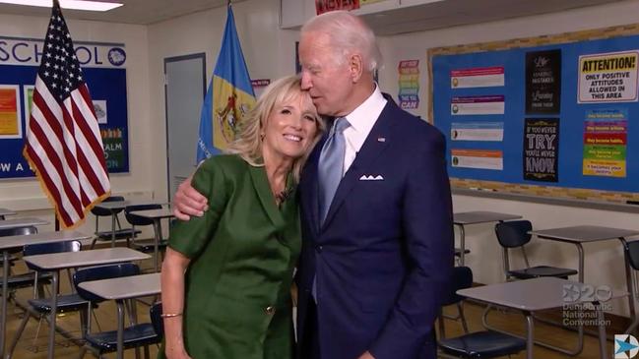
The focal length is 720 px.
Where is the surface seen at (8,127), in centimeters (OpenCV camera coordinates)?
(-344, -58, 800)

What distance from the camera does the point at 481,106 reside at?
235 inches

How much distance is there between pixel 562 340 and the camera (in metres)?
4.80

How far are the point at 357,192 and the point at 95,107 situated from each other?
24.9 feet

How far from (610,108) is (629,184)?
54 cm

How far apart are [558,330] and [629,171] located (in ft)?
3.93

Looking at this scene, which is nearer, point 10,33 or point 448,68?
point 448,68

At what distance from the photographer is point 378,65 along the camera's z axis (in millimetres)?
1686

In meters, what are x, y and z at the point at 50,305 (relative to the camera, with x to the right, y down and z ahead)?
(-1.51, 0.71, 4.06)

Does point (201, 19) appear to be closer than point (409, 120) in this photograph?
No

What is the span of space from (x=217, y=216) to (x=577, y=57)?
4.14 m

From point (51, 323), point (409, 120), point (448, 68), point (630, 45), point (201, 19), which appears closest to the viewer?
point (409, 120)

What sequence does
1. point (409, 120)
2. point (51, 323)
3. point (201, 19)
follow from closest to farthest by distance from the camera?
point (409, 120)
point (51, 323)
point (201, 19)

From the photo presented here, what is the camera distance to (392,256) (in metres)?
1.63

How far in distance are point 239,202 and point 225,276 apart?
7.5 inches

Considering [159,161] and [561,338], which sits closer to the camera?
[561,338]

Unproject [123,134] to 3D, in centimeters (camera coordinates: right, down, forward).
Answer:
(-240, -55, 885)

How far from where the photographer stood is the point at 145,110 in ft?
29.7

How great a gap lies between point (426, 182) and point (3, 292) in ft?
12.1

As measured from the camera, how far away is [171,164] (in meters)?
8.66

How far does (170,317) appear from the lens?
1.79m

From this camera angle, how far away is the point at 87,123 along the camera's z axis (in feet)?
19.0

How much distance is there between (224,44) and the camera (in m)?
6.65
